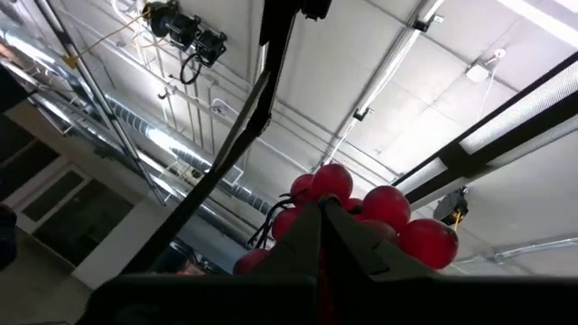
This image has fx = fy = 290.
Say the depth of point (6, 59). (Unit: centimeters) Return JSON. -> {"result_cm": 483.6}
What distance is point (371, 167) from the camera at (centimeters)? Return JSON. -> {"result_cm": 295.2}
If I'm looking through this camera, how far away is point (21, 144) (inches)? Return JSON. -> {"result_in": 242.9}
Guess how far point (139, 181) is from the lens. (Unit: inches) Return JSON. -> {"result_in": 259.2}
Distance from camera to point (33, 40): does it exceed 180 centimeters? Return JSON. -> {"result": true}
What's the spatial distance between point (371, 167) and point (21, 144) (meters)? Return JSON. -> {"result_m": 7.324}
